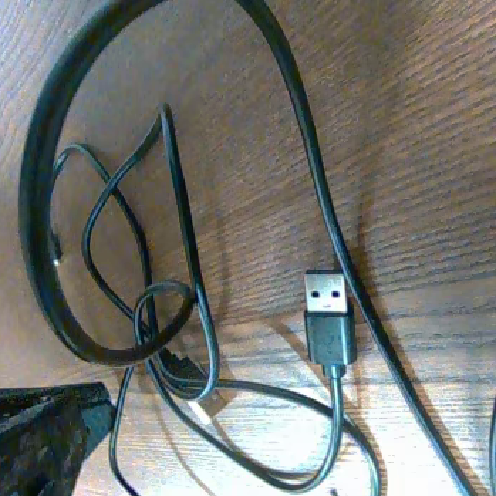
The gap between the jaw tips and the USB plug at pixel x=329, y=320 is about 50 mm.
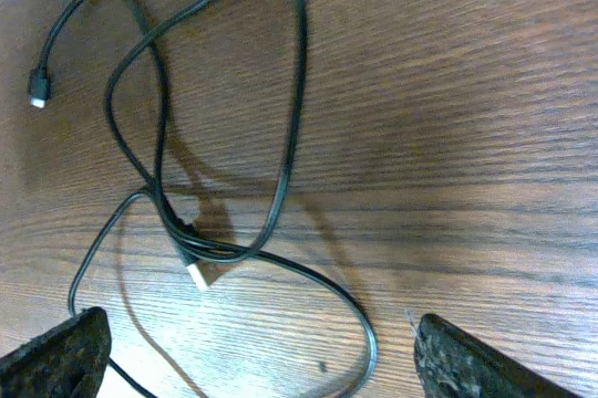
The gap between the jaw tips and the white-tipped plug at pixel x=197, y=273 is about 75 mm.
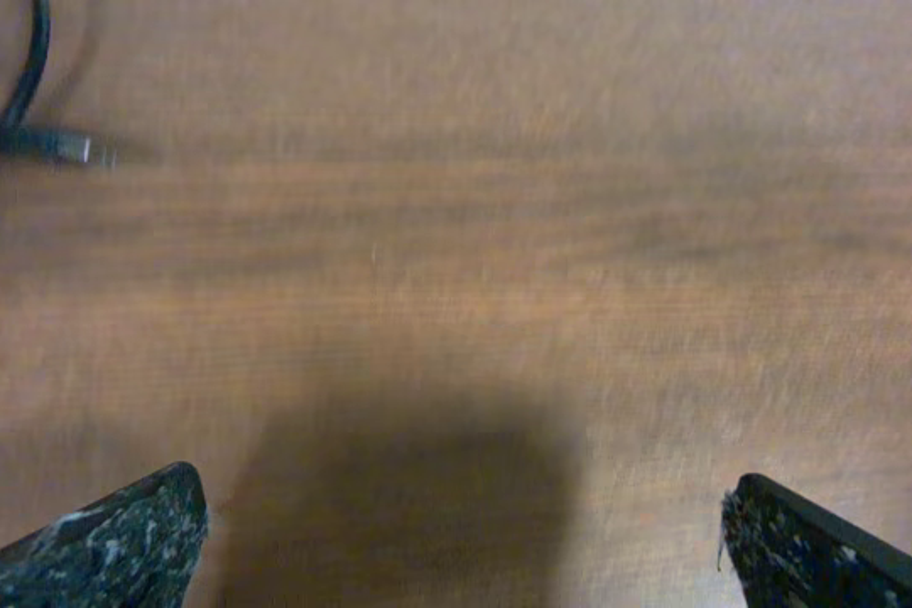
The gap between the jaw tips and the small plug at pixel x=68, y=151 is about 128 mm.
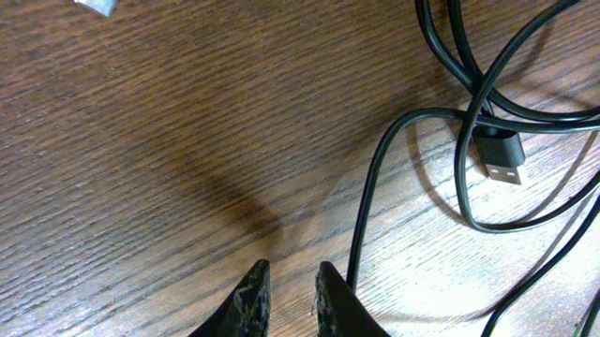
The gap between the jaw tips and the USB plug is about 91 mm.
